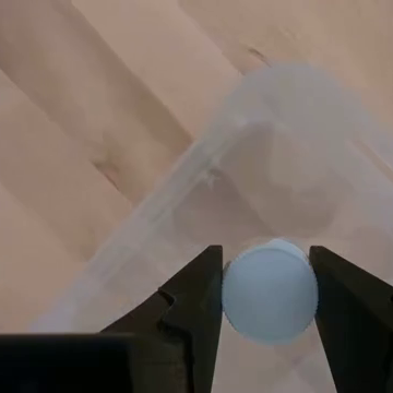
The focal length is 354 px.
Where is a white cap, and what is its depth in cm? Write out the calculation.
Location: (270, 294)
Endpoints: (270, 240), (270, 344)
Size in pixels = 344 − 240 = 104 px
Real size ≈ 2.9 cm
Distance from the camera = focal length × real size / size in pixels = 354 × 2.9 / 104 = 9.9 cm
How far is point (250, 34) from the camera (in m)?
0.186
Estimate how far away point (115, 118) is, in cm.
19.2
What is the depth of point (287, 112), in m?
0.191
